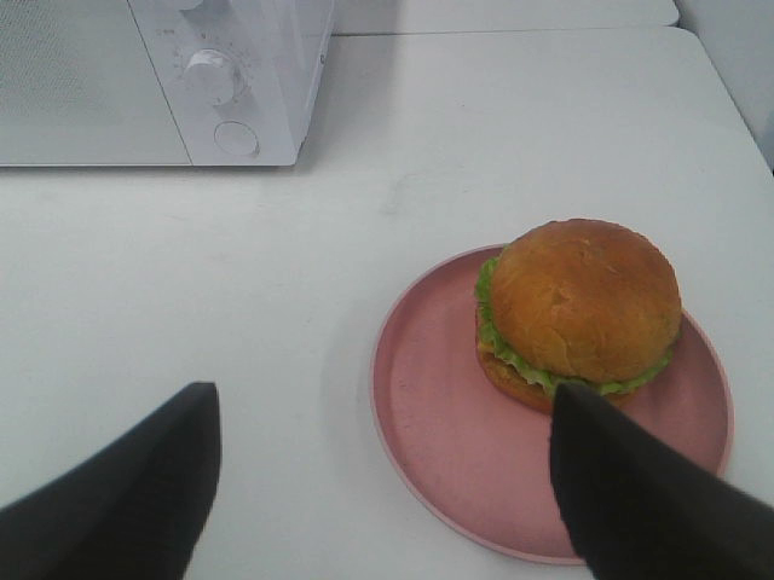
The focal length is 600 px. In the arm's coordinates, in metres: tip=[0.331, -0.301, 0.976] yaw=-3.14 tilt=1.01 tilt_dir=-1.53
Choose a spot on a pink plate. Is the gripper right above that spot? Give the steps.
Pink plate: at (431, 410)
Where the gripper would land: below the image
Error right in the image ≈ 0.018 m
Error up in the image ≈ 0.109 m
Image right, in the arm's axes = (cos(yaw), sin(yaw)) = (cos(-3.14), sin(-3.14)) = (-1.000, -0.002)
Image up, in the arm's axes = (-sin(yaw), cos(yaw)) = (0.002, -1.000)
Move = error right * image right + error up * image up = 0.018 * (-1.000, -0.002) + 0.109 * (0.002, -1.000) = (-0.018, -0.109) m
Target = tip + move = (0.331, -0.301) + (-0.018, -0.109) = (0.313, -0.410) m
Length of the move = sqrt((-0.018)^2 + (-0.109)^2) = 0.110 m
Lined up (within 0.02 m)? 0.110 >= 0.02, so no
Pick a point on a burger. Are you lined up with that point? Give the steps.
Burger: at (581, 309)
Where the gripper would land: below the image
Error right in the image ≈ 0.097 m
Error up in the image ≈ 0.127 m
Image right, in the arm's axes = (cos(yaw), sin(yaw)) = (cos(-3.14), sin(-3.14)) = (-1.000, -0.002)
Image up, in the arm's axes = (-sin(yaw), cos(yaw)) = (0.002, -1.000)
Move = error right * image right + error up * image up = 0.097 * (-1.000, -0.002) + 0.127 * (0.002, -1.000) = (-0.097, -0.127) m
Target = tip + move = (0.331, -0.301) + (-0.097, -0.127) = (0.234, -0.428) m
Length of the move = sqrt((-0.097)^2 + (-0.127)^2) = 0.160 m
Lined up (within 0.02 m)? 0.160 >= 0.02, so no
